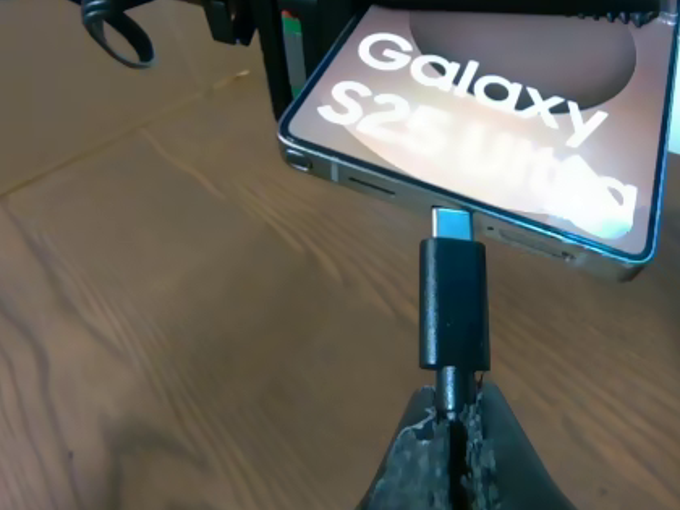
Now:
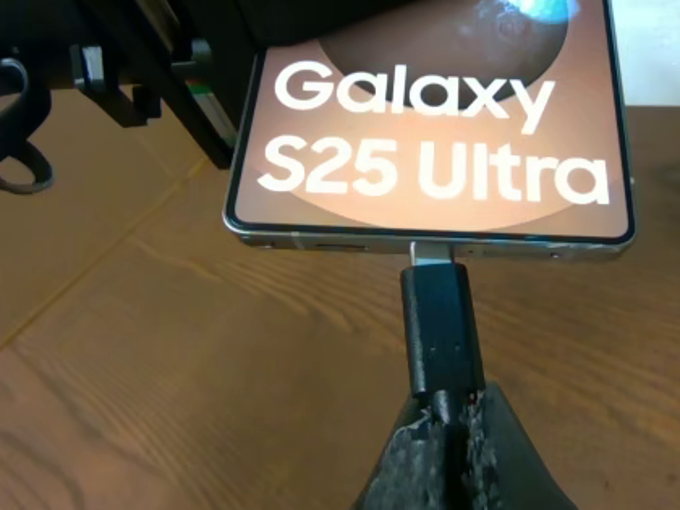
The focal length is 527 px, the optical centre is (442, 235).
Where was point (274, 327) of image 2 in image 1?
[268, 257]
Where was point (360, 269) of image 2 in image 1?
[363, 226]
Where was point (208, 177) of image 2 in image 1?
[235, 93]
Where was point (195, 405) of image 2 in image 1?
[174, 308]
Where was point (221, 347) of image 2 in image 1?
[211, 261]
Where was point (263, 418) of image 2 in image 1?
[238, 338]
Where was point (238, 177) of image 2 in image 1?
moved
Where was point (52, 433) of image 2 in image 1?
[28, 296]
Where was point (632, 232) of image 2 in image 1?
moved
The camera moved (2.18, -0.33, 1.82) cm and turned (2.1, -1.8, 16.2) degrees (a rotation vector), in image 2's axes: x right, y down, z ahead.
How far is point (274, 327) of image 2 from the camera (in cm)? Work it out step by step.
In image 1: (268, 257)
Lens distortion: small
Without the rotation = (268, 257) rotated by (-2.1, 1.8, -16.2) degrees = (301, 321)
Disparity in x = 301 - 274 = 27 px
Pixels from centre = 301 - 442 = -141 px
Depth = (focal length × move right - pixels from centre × move ahead) / disparity = (527 × 2.18 - (-141) × 1.82) / 27 = (1148.86 - (-256.62)) / 27 = 1405.48 / 27 = 52.1 cm
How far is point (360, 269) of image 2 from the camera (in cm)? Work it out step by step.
In image 1: (363, 226)
Lens distortion: small
Without the rotation = (363, 226) rotated by (-2.1, 1.8, -16.2) degrees = (383, 265)
Disparity in x = 383 - 360 = 23 px
Pixels from centre = 383 - 442 = -59 px
Depth = (focal length × move right - pixels from centre × move ahead) / disparity = (527 × 2.18 - (-59) × 1.82) / 23 = (1148.86 - (-107.38)) / 23 = 1256.24 / 23 = 54.6 cm
